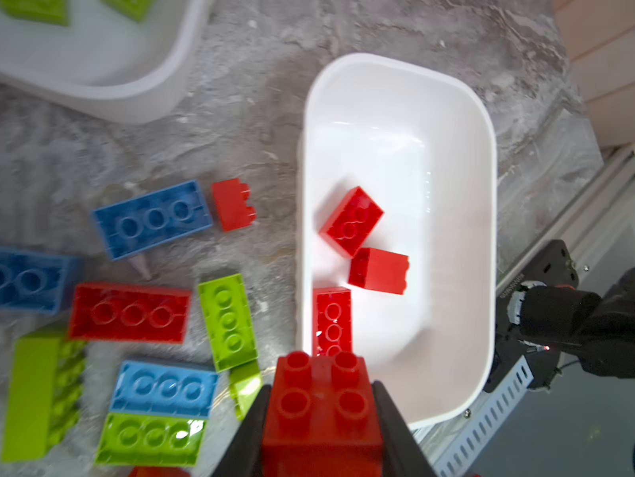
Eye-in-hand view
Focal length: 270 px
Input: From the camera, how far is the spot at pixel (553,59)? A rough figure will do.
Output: 35 centimetres
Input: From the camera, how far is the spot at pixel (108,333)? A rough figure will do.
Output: 17 centimetres
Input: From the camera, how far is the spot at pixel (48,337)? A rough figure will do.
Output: 15 centimetres
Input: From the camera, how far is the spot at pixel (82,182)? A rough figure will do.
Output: 18 centimetres
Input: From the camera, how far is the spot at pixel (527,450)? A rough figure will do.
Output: 32 centimetres
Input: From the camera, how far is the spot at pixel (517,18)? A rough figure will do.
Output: 33 centimetres
